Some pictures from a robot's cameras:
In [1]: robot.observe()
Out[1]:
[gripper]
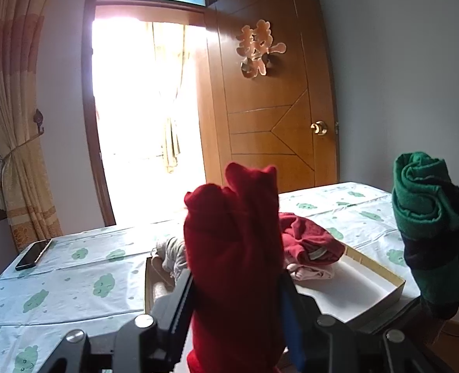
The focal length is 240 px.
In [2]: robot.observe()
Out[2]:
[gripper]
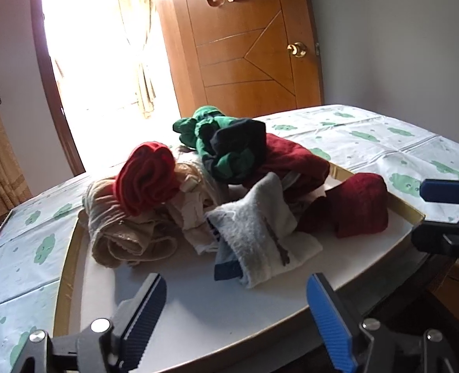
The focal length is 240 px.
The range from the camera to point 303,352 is 12.3 cm.
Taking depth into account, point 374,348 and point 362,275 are 9.9 cm apart.
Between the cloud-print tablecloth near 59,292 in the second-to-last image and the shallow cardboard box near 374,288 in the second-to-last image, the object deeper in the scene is the cloud-print tablecloth.
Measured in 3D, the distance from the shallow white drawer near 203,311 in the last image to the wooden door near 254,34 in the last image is 121.4 cm.
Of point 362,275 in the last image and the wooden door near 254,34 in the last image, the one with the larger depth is the wooden door near 254,34 in the last image.
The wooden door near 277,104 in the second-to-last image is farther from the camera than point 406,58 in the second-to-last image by 57.4 cm.
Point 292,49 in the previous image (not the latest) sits 112.8 cm from the camera.
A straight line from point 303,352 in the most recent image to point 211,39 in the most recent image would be 143.0 cm long.
